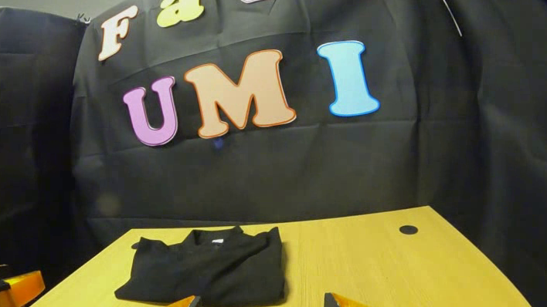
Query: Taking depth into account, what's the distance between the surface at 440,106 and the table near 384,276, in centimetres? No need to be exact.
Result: 65 cm.
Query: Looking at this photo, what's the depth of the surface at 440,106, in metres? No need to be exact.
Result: 0.71 m.
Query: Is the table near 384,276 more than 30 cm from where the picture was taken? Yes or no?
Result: Yes.
